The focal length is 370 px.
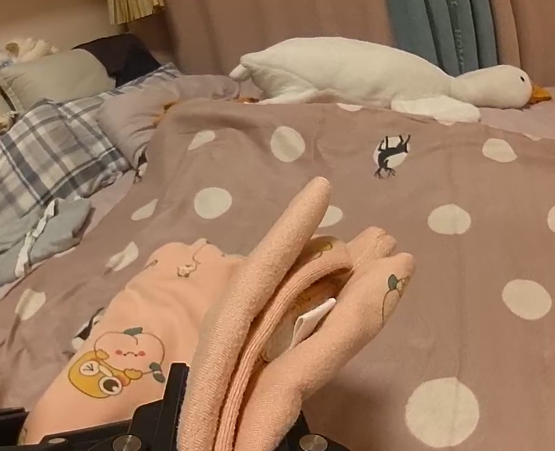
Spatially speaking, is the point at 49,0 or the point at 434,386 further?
the point at 49,0

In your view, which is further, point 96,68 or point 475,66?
point 96,68

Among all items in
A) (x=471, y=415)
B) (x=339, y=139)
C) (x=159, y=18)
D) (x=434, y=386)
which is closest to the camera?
(x=471, y=415)

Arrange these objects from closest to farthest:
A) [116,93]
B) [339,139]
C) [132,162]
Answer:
[339,139]
[132,162]
[116,93]

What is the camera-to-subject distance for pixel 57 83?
1101 mm

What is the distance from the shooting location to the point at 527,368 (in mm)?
268

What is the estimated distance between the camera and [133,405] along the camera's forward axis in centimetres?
14.3

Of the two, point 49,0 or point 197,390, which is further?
point 49,0

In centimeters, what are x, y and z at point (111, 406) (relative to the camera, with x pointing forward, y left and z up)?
(13.8, 7.3, -8.0)

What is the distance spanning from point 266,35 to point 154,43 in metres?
0.59

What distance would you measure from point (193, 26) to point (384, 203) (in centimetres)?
139.6

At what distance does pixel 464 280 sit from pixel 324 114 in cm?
43.5

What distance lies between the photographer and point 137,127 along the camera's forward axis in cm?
98.7

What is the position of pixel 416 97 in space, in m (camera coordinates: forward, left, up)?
(0.767, -0.320, 0.294)

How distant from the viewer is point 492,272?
0.40m

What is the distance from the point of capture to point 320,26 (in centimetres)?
129.4

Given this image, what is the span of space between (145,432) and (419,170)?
23.56 inches

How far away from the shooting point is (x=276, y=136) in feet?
2.26

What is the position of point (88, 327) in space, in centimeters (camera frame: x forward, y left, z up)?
(42.1, 24.4, -12.8)

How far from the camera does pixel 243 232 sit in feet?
1.90

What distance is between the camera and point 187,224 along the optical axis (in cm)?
61.9

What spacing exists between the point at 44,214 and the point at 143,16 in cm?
115.4

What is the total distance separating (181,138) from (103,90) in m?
0.69
